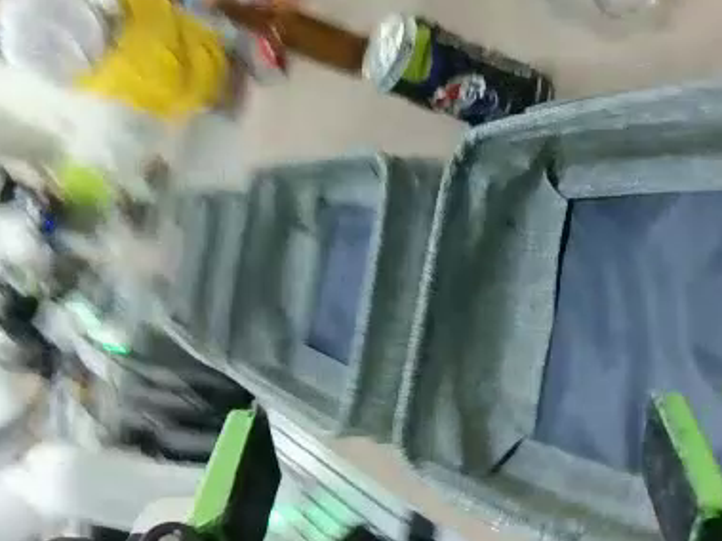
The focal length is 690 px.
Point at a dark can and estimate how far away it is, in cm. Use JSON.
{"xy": [420, 60], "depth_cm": 44.6}
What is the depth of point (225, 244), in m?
1.01
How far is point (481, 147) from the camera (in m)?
0.43
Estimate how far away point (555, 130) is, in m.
0.38
